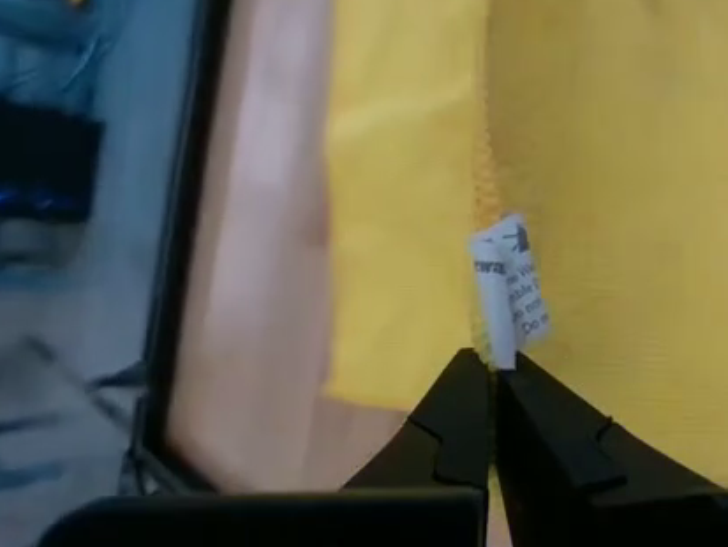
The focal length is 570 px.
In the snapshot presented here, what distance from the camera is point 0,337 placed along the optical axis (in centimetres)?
358.8

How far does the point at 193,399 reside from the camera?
17.32 inches

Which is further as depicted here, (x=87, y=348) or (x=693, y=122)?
(x=87, y=348)

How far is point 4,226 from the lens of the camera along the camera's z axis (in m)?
2.988

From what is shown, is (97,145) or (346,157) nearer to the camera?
(346,157)

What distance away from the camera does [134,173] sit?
2.466 meters

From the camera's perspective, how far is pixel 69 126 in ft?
8.697

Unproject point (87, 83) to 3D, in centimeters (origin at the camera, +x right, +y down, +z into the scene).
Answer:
(-127.1, -88.0, 282.3)

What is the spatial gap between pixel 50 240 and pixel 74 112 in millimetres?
734

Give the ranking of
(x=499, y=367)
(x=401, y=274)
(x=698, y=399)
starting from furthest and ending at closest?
1. (x=401, y=274)
2. (x=698, y=399)
3. (x=499, y=367)

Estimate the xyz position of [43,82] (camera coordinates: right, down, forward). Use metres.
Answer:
(-1.475, -0.888, 2.845)

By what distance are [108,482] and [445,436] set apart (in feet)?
9.516

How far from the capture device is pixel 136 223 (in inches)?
96.46

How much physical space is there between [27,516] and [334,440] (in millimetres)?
3373

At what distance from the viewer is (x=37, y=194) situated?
2686 mm

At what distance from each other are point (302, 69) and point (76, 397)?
288.9 centimetres

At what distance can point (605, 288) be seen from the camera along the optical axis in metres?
0.203

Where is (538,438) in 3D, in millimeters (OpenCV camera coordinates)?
(22, 21, 69)

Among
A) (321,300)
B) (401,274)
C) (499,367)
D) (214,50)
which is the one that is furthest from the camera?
(214,50)

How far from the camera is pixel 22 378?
3.326 m

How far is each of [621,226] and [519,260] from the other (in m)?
0.119

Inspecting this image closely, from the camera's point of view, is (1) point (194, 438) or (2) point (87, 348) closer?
(1) point (194, 438)

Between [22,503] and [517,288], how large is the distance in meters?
3.566
